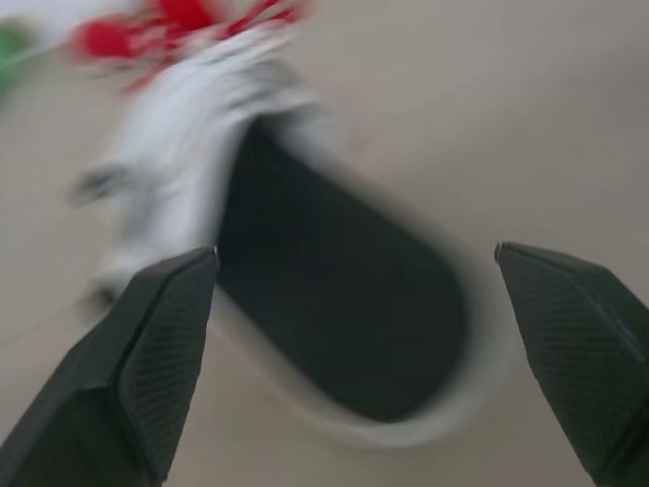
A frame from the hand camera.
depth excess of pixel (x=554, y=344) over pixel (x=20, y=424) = 0.025m.
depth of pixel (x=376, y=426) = 0.114m.
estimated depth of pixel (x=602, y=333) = 0.063m.
